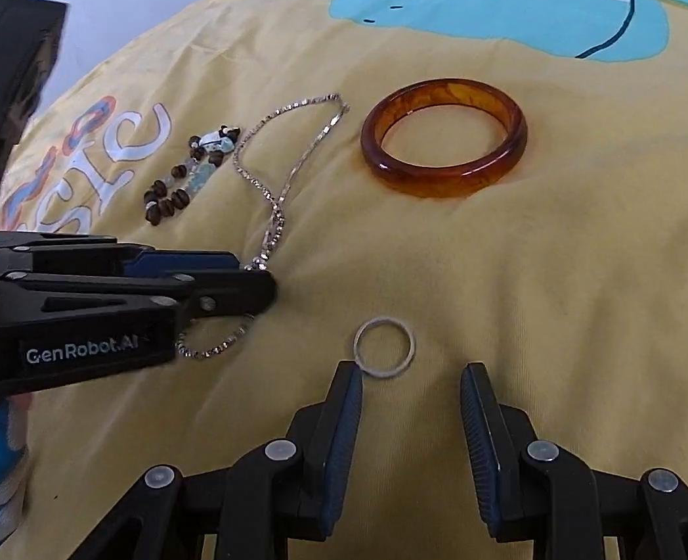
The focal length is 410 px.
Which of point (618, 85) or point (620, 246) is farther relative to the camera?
point (618, 85)

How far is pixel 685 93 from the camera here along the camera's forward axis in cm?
14.5

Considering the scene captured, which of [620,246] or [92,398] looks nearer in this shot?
[620,246]

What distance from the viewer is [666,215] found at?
0.116 metres

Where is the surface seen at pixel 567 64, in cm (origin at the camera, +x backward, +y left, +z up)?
(-18.1, -12.3, 12.5)

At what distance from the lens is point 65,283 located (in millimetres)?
102

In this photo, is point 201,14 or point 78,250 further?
point 201,14

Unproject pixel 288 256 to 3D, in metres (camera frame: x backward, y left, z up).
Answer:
(-0.164, 0.023, 0.009)

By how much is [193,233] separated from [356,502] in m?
0.146

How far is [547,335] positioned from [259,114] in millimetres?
209

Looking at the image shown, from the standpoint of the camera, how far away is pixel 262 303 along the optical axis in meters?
0.152

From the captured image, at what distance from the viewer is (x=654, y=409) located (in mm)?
88

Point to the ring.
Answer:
(385, 348)

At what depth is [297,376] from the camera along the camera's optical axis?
0.133 m

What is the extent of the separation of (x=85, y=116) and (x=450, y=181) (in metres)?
0.439

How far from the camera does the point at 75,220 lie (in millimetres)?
241

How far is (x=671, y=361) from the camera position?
0.092 m

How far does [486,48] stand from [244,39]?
0.773ft
